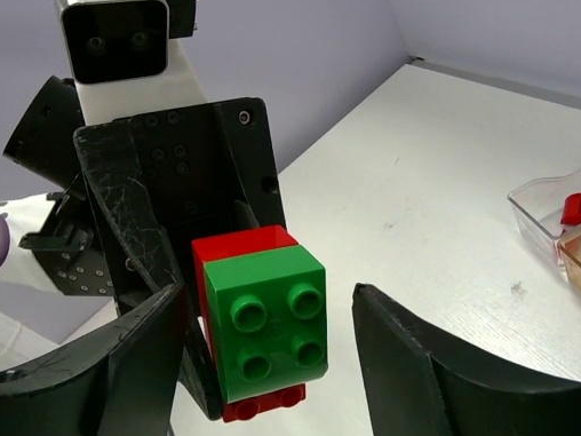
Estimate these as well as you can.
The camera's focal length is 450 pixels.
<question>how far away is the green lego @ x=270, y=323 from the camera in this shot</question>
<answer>0.124 m</answer>
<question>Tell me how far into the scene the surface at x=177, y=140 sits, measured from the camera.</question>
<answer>0.197 m</answer>
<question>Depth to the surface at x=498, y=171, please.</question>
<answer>0.617 m</answer>
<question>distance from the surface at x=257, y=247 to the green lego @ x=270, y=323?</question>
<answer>0.027 m</answer>
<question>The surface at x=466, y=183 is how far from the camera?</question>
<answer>0.631 m</answer>
